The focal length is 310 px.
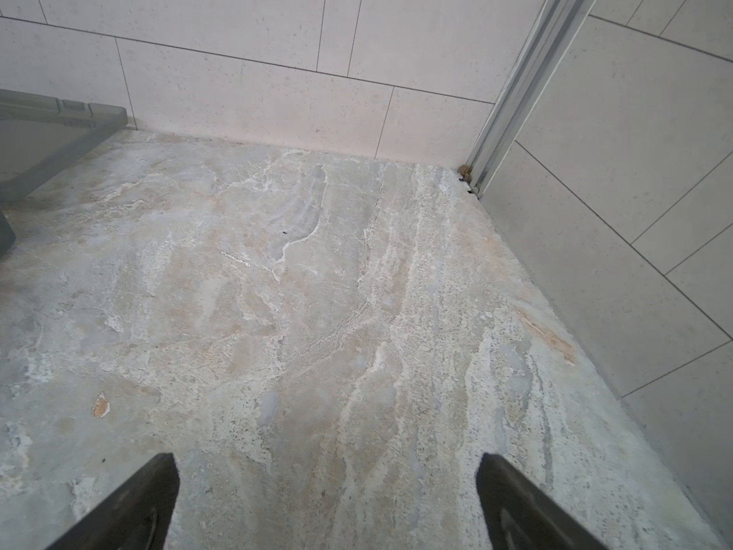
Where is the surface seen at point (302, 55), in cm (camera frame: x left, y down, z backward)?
(7.8, -23.6, -36.5)

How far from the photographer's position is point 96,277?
19.2cm

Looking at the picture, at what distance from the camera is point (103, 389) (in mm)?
148

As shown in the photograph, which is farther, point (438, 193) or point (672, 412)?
point (438, 193)

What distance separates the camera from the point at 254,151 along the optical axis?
36.3 cm

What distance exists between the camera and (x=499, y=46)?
0.418 meters

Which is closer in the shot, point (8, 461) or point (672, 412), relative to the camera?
point (8, 461)

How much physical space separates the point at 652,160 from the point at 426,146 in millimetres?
245

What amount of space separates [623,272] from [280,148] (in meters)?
0.369

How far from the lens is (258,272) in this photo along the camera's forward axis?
23.6 cm

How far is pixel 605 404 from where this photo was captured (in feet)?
0.801

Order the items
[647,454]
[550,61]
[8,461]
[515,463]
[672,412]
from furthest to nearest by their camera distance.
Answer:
[550,61] > [672,412] > [647,454] > [515,463] > [8,461]

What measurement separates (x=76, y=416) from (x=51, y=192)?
0.673 ft

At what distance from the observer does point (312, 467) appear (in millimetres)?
154

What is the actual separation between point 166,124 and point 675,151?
505 mm

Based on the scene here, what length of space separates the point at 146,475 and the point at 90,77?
0.440 metres

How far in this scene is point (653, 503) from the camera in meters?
0.200

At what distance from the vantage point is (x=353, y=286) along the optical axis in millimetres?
254

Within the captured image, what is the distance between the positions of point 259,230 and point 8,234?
0.567 ft

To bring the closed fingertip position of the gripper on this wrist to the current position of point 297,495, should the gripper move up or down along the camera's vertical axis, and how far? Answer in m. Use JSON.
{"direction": "down", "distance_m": 0.046}

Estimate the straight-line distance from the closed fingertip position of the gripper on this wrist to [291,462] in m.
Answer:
0.077

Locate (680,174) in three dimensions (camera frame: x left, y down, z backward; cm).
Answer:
(-23.5, -7.0, -27.7)

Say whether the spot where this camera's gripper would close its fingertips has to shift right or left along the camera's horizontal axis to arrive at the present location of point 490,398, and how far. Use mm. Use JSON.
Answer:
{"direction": "right", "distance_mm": 96}

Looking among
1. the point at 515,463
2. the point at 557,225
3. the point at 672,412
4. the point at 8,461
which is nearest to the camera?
the point at 8,461

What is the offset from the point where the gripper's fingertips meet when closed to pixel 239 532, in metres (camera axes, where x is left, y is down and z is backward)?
(0.044, 0.053, -0.037)

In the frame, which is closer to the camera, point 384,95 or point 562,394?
point 562,394

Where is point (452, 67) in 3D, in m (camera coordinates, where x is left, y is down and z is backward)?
(-0.101, -0.239, -0.416)
